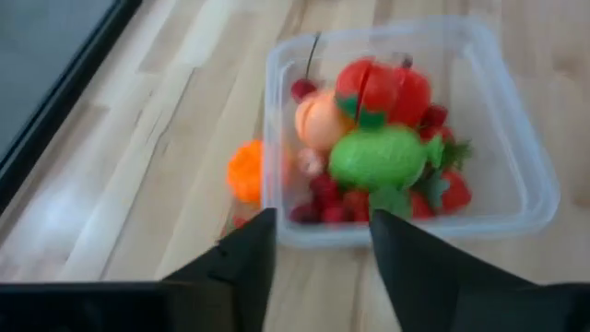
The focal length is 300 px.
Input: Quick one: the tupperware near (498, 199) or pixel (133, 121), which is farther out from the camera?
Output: pixel (133, 121)
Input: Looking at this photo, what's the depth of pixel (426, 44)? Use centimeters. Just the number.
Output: 31.2
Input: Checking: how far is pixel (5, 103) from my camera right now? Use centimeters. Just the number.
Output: 120.7
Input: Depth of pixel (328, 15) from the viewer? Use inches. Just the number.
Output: 13.9
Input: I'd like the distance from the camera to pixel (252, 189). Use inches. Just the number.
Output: 9.1
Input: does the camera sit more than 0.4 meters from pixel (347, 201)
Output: no
